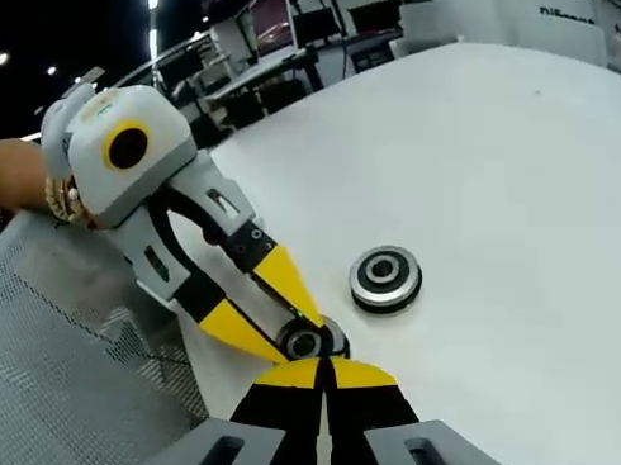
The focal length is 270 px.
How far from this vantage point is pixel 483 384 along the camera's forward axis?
0.097 meters

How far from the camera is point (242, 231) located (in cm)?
14.2

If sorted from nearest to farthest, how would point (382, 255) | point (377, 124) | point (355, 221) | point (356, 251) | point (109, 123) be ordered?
point (109, 123)
point (382, 255)
point (356, 251)
point (355, 221)
point (377, 124)

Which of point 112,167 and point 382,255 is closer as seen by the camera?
point 112,167

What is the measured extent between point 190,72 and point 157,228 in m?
3.456

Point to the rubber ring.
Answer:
(285, 343)

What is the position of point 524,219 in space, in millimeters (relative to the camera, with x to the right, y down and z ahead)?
(152, -7, 147)

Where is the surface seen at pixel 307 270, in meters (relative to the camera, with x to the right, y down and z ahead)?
(-0.002, 0.028, 0.197)

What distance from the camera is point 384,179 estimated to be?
238 millimetres

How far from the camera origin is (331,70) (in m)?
1.600

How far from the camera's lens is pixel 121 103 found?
97 mm

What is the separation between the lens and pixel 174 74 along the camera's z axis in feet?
8.484

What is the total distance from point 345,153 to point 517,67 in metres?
0.450

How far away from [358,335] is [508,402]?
0.095 metres

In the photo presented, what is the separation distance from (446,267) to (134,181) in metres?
0.188

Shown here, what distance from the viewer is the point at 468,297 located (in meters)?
0.133

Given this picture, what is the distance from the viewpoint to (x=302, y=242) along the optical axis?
220 millimetres

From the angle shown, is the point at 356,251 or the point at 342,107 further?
the point at 342,107
